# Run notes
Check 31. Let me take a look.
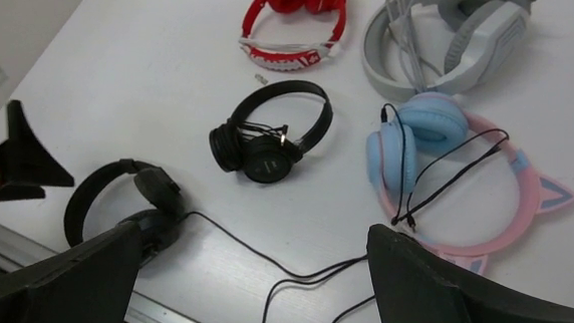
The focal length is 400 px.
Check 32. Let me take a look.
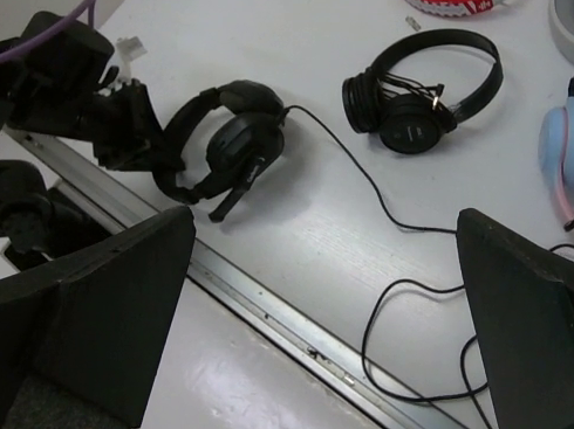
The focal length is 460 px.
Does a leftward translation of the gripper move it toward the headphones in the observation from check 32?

No

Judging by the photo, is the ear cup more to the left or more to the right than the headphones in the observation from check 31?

Right

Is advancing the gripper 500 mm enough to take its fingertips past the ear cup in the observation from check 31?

Yes

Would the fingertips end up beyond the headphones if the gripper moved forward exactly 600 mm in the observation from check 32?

Yes

